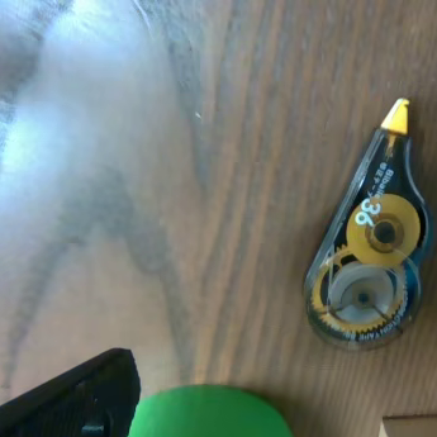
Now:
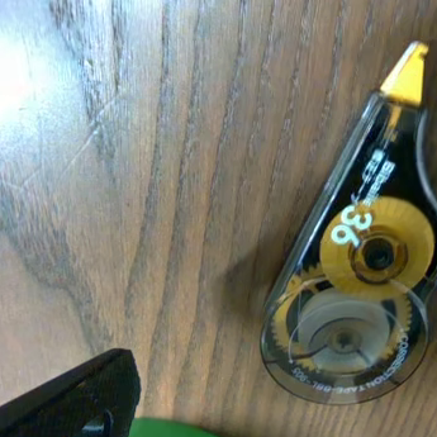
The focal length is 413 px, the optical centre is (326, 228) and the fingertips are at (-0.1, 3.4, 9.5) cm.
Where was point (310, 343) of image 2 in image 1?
[341, 300]
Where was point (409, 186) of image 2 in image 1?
[402, 186]
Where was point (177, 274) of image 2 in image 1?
[242, 259]
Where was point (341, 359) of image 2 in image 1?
[361, 313]
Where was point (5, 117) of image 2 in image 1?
[137, 151]
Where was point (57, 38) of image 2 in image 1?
[178, 100]
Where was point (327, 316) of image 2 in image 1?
[352, 277]
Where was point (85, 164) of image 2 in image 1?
[186, 180]
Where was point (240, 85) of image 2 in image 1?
[292, 126]
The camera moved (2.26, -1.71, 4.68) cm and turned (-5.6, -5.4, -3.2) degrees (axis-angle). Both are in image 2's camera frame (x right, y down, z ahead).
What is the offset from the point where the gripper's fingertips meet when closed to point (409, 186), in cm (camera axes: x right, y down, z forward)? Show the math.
Match in image 1: (402, 186)
Lens distortion: small
With the camera's turn undone = (402, 186) rotated by (5.6, 5.4, 3.2) degrees = (448, 149)
Shift in x = 448 − 409 = 39 px
Pixels from centre = 448 − 326 = 122 px
Depth = (focal length × move right − pixels from centre × move ahead) / shift = (413 × 2.26 − 122 × 4.68) / 39 = (933.38 − 570.96) / 39 = 362.42 / 39 = 9.3 cm
Right of the camera = (x − centre x) × depth / focal length = (409 − 326) × 9.3 / 413 = 1.9 cm
Down from the camera = (y − centre y) × depth / focal length = (186 − 228) × 9.3 / 413 = -0.9 cm
Offset = (right, down, depth) − fingertips = (1.9, -0.9, 9.3) − (-0.1, 3.4, 9.5) = (2.0, -4.3, -0.2) cm
If I closed now, would that point be between the fingertips? no
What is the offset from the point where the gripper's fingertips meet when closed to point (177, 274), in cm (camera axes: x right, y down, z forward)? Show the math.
Match in image 1: (242, 259)
Lens distortion: small
With the camera's turn undone = (242, 259) rotated by (5.6, 5.4, 3.2) degrees = (282, 215)
Shift in x = 282 − 177 = 105 px
Pixels from centre = 282 − 326 = -44 px
Depth = (focal length × move right − pixels from centre × move ahead) / shift = (413 × 2.26 − (-44) × 4.68) / 105 = (933.38 − (-205.92)) / 105 = 1139.3 / 105 = 10.9 cm
Right of the camera = (x − centre x) × depth / focal length = (177 − 326) × 10.9 / 413 = -3.9 cm
Down from the camera = (y − centre y) × depth / focal length = (274 − 228) × 10.9 / 413 = 1.2 cm
Offset = (right, down, depth) − fingertips = (-3.9, 1.2, 10.9) − (-0.1, 3.4, 9.5) = (-3.8, -2.2, 1.4) cm
If I closed now, would that point be between the fingertips? no
